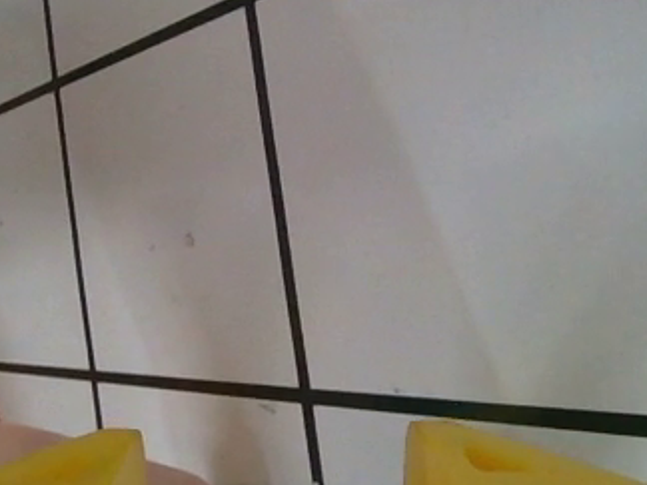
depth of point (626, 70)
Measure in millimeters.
roughly 136 mm

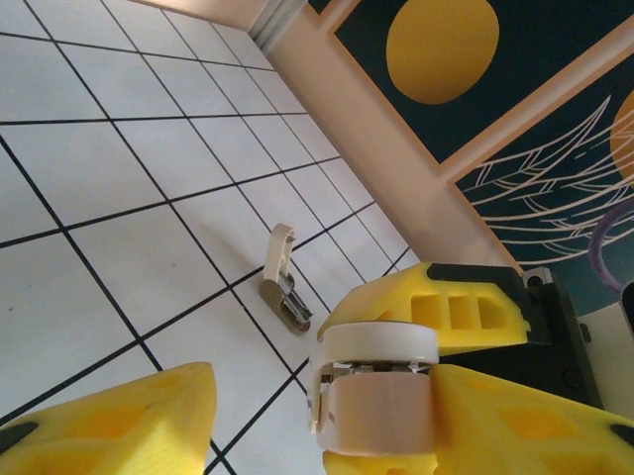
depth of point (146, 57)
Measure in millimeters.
roughly 470 mm

